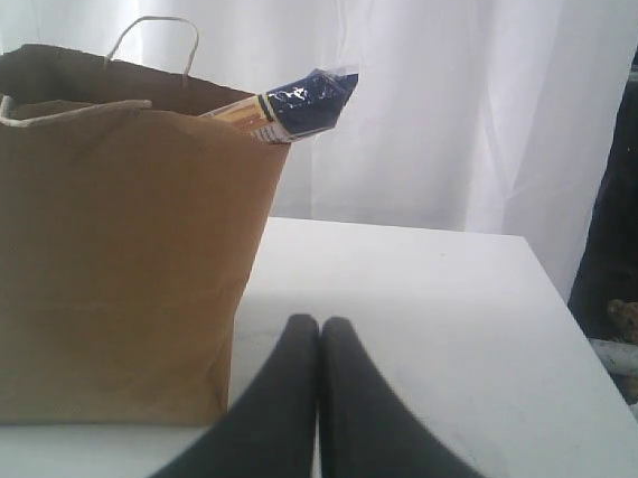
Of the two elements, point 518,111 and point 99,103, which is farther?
point 518,111

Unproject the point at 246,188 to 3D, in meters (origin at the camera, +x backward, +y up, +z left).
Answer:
(-0.392, 0.036, 0.052)

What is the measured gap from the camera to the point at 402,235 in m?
0.75

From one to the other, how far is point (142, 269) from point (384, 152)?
1.674ft

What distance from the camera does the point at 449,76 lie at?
2.472 feet

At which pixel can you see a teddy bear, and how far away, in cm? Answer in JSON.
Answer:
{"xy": [636, 322], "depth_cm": 148.8}

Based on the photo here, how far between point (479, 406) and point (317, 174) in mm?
446

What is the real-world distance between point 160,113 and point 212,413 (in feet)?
0.80

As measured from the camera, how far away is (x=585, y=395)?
50.2 cm

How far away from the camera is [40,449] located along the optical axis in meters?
0.42

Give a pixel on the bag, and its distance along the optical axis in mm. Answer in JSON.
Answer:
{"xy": [109, 246], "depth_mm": 356}

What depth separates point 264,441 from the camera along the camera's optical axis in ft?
0.24

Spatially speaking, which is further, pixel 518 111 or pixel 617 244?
pixel 617 244

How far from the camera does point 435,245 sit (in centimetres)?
73.3

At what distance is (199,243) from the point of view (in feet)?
1.24

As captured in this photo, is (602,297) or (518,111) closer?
(518,111)

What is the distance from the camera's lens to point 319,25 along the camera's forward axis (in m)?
0.73

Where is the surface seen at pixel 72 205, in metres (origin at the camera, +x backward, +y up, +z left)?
(-0.336, 0.021, 0.150)

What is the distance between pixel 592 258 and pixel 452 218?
134.7 cm
